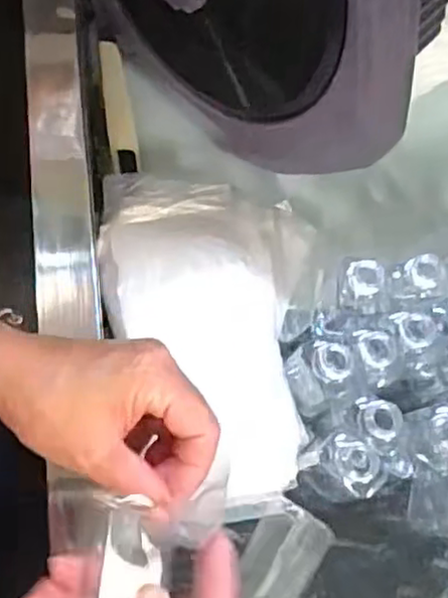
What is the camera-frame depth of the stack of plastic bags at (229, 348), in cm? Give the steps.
Edges: (231, 189), (229, 521)
Actual size across the line of sight ≈ 20.2 cm
Size in pixels = √((231 − 229)² + (521 − 189)²) = 332 px
Focal length ≈ 690 px
Distance from the camera = focal length × actual size / size in pixels = 690 × 20.2 / 332 = 42.0 cm
